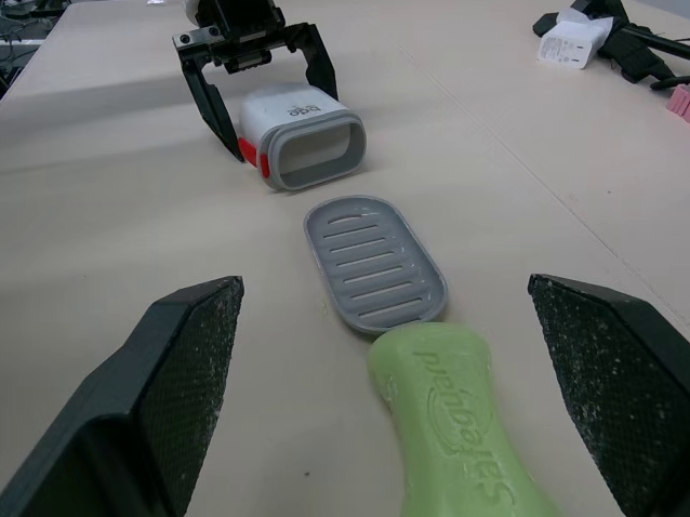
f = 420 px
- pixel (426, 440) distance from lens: 14 cm
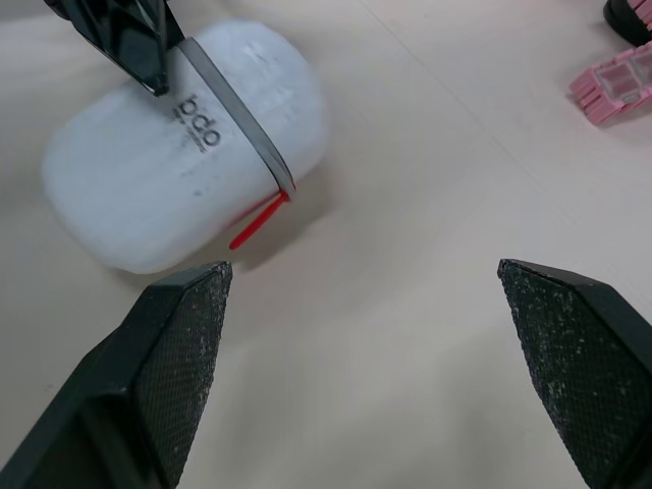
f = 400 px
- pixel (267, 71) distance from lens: 14 cm
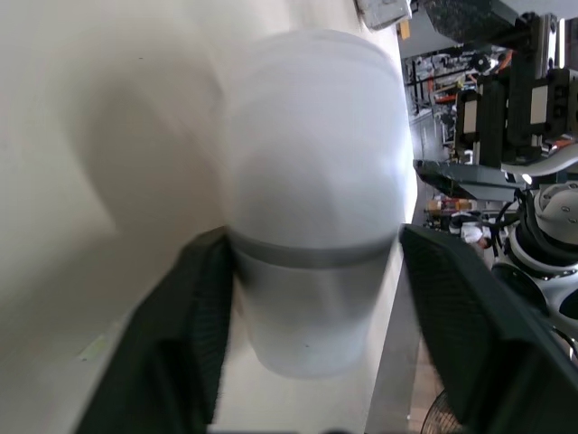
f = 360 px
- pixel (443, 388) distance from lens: 8 cm
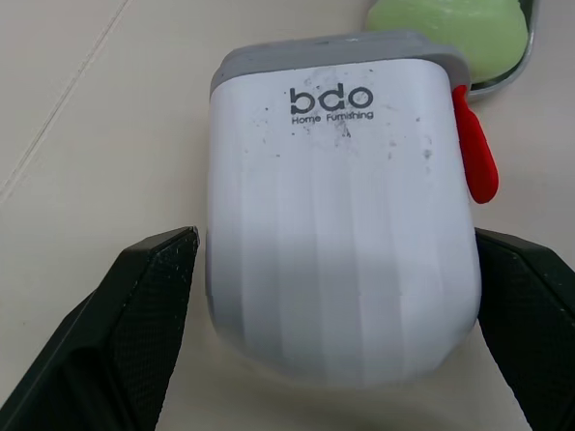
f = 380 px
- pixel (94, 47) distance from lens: 16 cm
